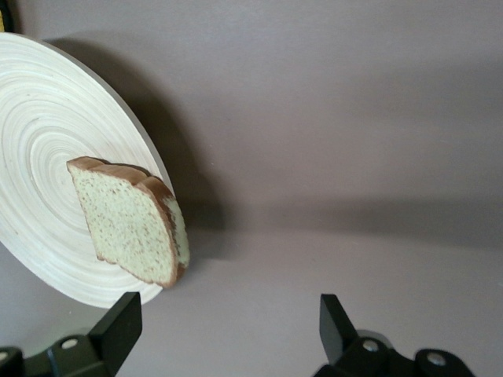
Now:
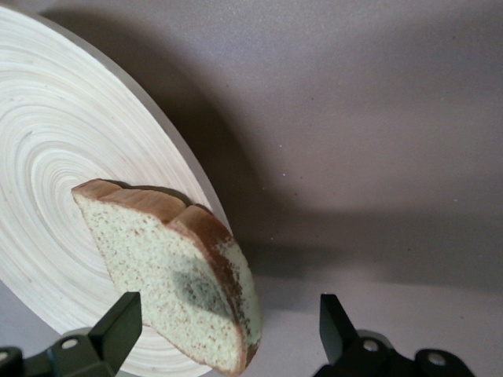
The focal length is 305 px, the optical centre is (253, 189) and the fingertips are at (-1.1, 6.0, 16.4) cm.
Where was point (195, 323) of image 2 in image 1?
[147, 252]
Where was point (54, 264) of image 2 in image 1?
[39, 220]
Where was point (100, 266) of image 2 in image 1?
[78, 223]
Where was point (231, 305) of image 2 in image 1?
[169, 235]
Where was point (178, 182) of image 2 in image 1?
[144, 162]
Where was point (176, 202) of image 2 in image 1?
[141, 174]
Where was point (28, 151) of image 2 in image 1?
[32, 131]
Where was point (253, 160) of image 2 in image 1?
[193, 152]
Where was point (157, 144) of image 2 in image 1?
[132, 137]
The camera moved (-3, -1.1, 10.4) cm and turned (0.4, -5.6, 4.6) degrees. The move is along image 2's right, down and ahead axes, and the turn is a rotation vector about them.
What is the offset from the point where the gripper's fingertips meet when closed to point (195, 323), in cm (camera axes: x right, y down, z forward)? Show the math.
Same point in image 1: (147, 252)
Lens distortion: small
Without the rotation = (147, 252) rotated by (-0.4, 5.6, -4.6) degrees = (185, 259)
Disparity in y = 259 − 323 = -64 px
Pixels from centre = 259 − 189 = 70 px
Depth = (focal length × move down − pixels from centre × move ahead) / disparity = (305 × (-1.1) − 70 × 10.4) / (-64) = (-335.5 − 728) / (-64) = -1063.5 / (-64) = 16.6 cm
Right of the camera = (x − centre x) × depth / focal length = (195 − 253) × 16.6 / 305 = -3.2 cm
Down from the camera = (y − centre y) × depth / focal length = (323 − 189) × 16.6 / 305 = 7.3 cm
Offset = (right, down, depth) − fingertips = (-3.2, 7.3, 16.6) − (-1.1, 6.0, 16.4) = (-2.1, 1.3, 0.2) cm
Is that point where the fingertips would close? maybe
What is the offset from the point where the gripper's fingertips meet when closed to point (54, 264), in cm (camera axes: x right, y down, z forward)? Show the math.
Same point in image 1: (39, 220)
Lens distortion: small, but the shift is too small to rely on once the turn is undone
Depth ≈ 29.4 cm
Right of the camera ≈ -19.4 cm
Down from the camera ≈ 7.3 cm
Offset = (right, down, depth) − fingertips = (-19.4, 7.3, 29.4) − (-1.1, 6.0, 16.4) = (-18.3, 1.3, 13.0) cm
Is that point where the fingertips would close? no
